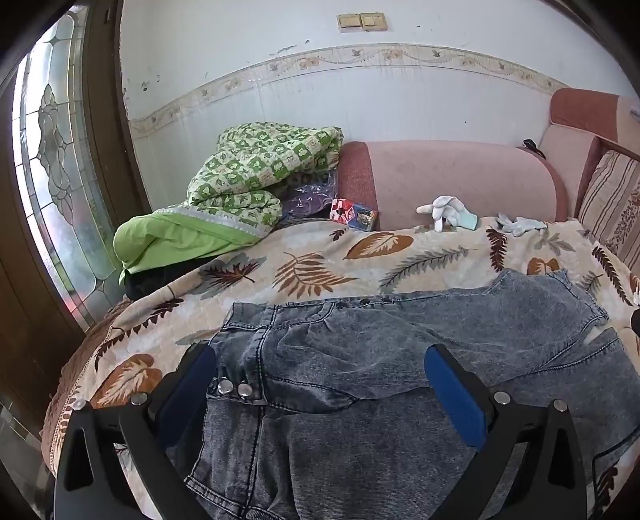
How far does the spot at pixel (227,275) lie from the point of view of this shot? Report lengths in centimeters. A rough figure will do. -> Roughly 50 cm.
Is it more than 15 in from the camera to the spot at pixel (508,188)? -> Yes.
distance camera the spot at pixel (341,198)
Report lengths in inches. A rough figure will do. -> Roughly 24 in.
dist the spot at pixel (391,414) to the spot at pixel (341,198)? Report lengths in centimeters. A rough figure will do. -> Roughly 53 cm.
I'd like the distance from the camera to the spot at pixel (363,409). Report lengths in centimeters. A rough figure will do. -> Roughly 19 cm.
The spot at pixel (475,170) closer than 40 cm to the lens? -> No.
